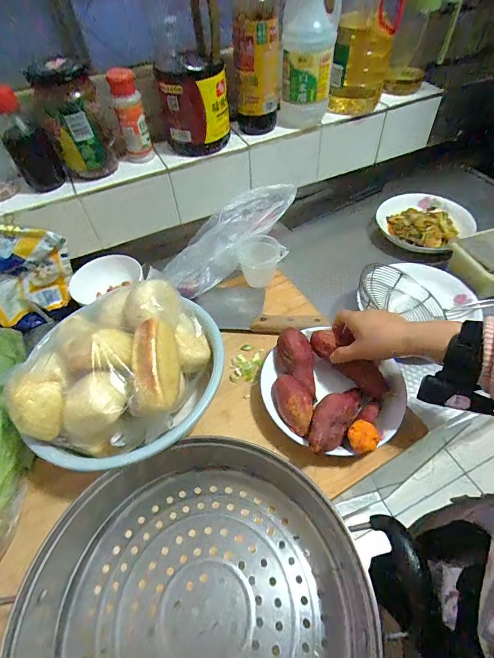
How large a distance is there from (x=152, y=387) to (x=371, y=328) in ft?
0.881

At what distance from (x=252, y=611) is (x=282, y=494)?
0.388 feet

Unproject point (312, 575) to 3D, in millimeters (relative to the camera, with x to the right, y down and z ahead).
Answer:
(72, 268, 378)

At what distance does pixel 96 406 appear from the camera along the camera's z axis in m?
0.366

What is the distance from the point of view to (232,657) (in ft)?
1.127

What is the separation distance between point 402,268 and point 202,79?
1.467ft

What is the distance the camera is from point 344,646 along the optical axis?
1.106 feet

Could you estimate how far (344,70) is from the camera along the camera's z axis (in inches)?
25.09

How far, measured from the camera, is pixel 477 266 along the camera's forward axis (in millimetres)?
578

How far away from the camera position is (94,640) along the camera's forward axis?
0.352 metres

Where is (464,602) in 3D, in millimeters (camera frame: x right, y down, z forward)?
(166, 209, 266)

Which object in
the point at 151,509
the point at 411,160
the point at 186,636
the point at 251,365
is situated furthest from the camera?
the point at 411,160

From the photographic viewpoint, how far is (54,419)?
36.9cm

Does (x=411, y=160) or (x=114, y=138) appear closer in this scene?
(x=114, y=138)

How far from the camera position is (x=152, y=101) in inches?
21.59

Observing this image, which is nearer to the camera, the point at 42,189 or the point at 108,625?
the point at 108,625

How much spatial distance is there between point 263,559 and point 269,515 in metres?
0.045

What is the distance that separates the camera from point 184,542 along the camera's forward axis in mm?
406

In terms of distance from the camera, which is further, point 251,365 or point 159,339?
point 251,365

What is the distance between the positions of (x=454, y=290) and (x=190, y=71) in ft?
1.814

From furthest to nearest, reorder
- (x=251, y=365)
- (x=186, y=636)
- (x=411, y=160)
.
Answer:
(x=411, y=160) → (x=251, y=365) → (x=186, y=636)

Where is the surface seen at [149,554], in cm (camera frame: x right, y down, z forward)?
(-11.2, 26.0, 40.1)

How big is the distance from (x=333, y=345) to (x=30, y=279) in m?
0.515
